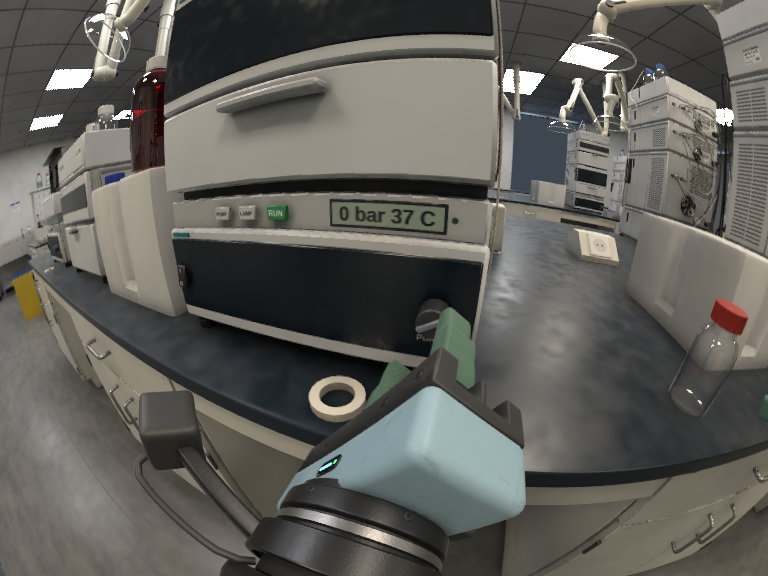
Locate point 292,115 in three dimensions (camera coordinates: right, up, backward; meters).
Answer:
(-0.082, 0.155, -0.220)

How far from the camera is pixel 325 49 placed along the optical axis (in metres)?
0.19

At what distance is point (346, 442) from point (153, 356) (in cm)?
36.1

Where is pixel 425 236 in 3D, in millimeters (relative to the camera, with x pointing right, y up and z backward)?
(35, 43, -239)

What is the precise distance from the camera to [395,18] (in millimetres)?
162

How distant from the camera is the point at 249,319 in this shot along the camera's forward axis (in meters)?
0.33

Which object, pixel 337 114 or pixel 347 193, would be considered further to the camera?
pixel 347 193

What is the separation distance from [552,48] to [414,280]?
12.544 feet

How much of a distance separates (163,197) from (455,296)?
44.6 centimetres

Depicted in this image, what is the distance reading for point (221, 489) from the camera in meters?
0.07

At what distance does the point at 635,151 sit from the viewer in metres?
1.08

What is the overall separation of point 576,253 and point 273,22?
970 mm

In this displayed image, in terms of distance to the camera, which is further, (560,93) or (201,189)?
(560,93)

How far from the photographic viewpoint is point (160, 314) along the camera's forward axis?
40.9 cm

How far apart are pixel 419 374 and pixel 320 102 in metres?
0.23

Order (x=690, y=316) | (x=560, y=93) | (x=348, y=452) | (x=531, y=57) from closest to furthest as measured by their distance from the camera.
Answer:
(x=348, y=452)
(x=690, y=316)
(x=531, y=57)
(x=560, y=93)

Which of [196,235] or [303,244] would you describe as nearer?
[303,244]

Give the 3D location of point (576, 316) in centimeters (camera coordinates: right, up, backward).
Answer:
(34.0, -5.0, -43.2)

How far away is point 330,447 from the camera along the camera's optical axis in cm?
11.9

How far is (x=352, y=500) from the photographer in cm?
6.8

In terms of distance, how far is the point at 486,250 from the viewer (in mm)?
223

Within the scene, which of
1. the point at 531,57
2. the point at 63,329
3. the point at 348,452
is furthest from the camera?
the point at 531,57

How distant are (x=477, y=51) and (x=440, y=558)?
293 millimetres
